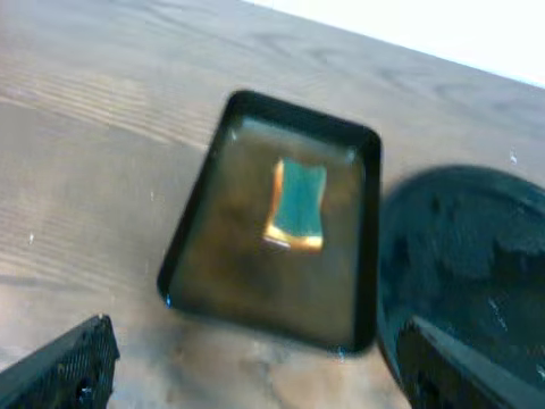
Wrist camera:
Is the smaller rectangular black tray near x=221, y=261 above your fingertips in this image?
yes

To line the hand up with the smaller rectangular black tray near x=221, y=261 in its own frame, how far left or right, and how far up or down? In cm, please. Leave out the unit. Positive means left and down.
3.4, 13.1

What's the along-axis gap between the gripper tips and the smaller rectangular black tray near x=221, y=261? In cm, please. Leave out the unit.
22.1

